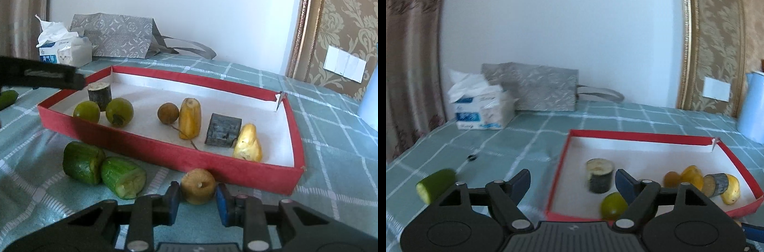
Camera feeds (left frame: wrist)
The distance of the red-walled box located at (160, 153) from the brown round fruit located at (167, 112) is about 8.0cm.
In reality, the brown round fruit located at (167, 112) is 2.8cm wide.
